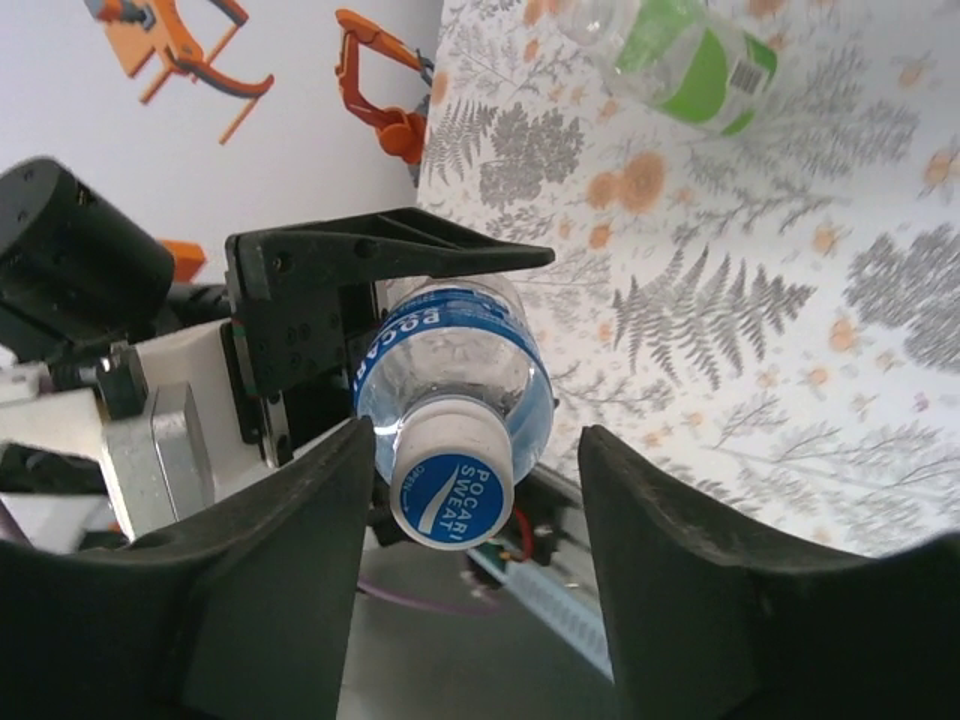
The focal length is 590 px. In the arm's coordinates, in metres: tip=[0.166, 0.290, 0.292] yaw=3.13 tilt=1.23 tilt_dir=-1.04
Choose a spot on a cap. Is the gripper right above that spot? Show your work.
Cap: at (447, 497)
Spot straight below the gripper: (476, 433)
Gap right in the picture ≈ 0.005 m, after correcting for the viewing angle (in raw pixels, the point is left of the landing spot)
Gap up in the picture ≈ -0.014 m
Picture right, in the arm's axes = (cos(yaw), sin(yaw)) = (cos(3.13), sin(3.13)) = (-1.000, 0.012)
Picture up, in the arm's axes = (-sin(yaw), cos(yaw)) = (-0.012, -1.000)
Move = gap right * picture right + gap up * picture up = 0.005 * (-1.000, 0.012) + (-0.014) * (-0.012, -1.000) = (-0.005, 0.014) m
Goal = tip + move = (0.166, 0.290) + (-0.005, 0.014) = (0.161, 0.304) m
Distance to move = sqrt((-0.005)^2 + 0.014^2) = 0.015 m
Lined up (within 0.02 m)? 0.015 < 0.02, so yes
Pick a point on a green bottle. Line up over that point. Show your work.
Green bottle: at (686, 54)
Spot straight below the gripper: (476, 433)
Gap right in the picture ≈ -0.061 m, after correcting for the viewing angle (in raw pixels, the point is right of the landing spot)
Gap up in the picture ≈ 0.194 m
Picture right, in the arm's axes = (cos(yaw), sin(yaw)) = (cos(3.13), sin(3.13)) = (-1.000, 0.012)
Picture up, in the arm's axes = (-sin(yaw), cos(yaw)) = (-0.012, -1.000)
Move = gap right * picture right + gap up * picture up = -0.061 * (-1.000, 0.012) + 0.194 * (-0.012, -1.000) = (0.059, -0.195) m
Goal = tip + move = (0.166, 0.290) + (0.059, -0.195) = (0.225, 0.095) m
Distance to move = sqrt(0.059^2 + (-0.195)^2) = 0.204 m
Lined up already (within 0.02 m)? 0.204 >= 0.02, so no
